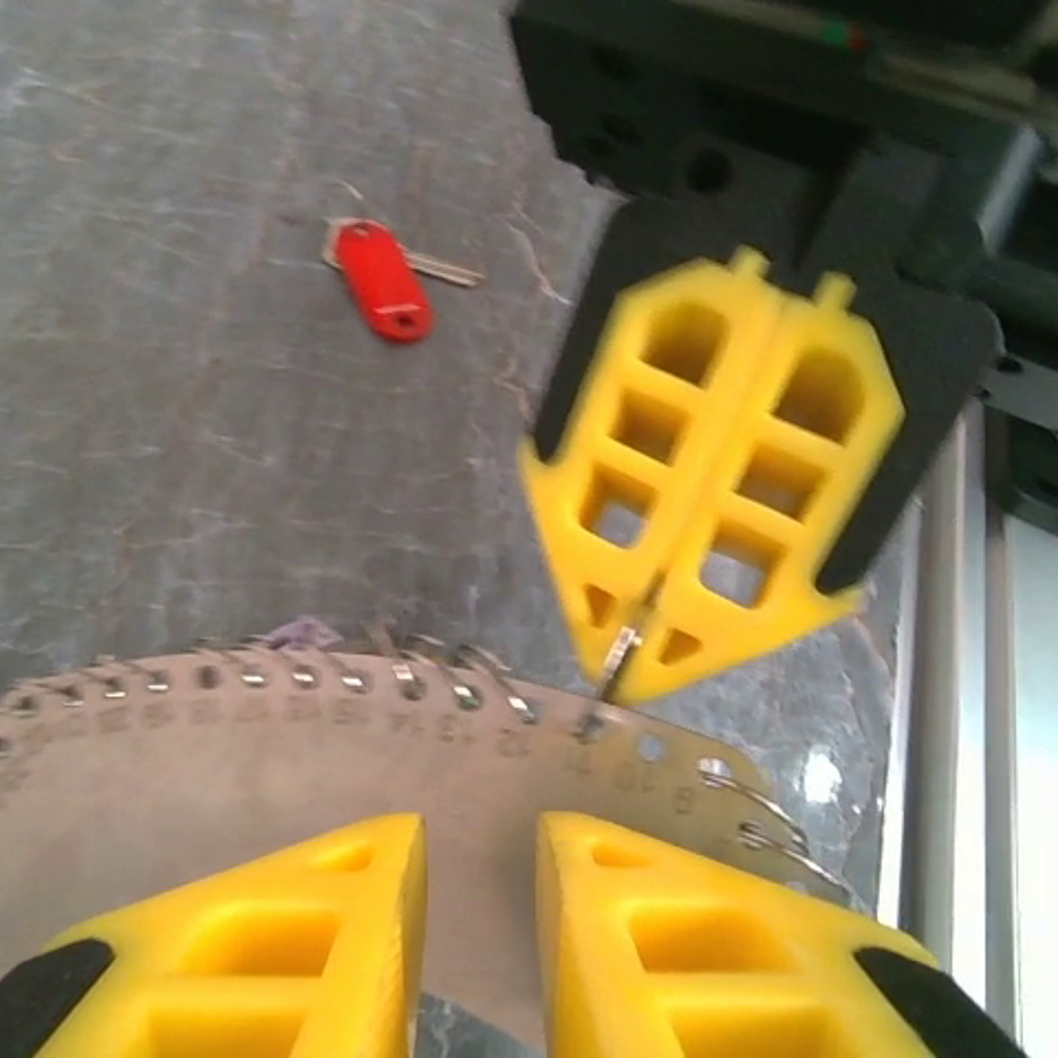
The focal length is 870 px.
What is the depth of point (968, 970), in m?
0.216
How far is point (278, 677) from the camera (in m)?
0.144
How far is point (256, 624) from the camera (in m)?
0.216
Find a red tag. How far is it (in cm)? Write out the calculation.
Position in the image: (384, 285)
Edges: (354, 296), (412, 267)
Size in the image = √((412 - 354)² + (296 - 267)²) = 65 px
Physical size ≈ 2.2 cm
Distance from the camera = focal length × physical size / size in the image = 870 × 2.2 / 65 = 29.4 cm
